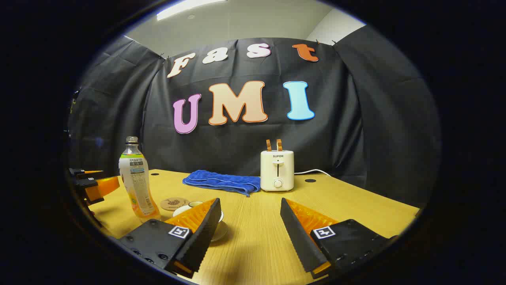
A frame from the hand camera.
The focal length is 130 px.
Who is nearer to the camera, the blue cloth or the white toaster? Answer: white toaster
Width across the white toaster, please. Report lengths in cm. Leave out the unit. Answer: 11.8
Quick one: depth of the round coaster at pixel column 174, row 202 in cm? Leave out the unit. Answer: 28.0
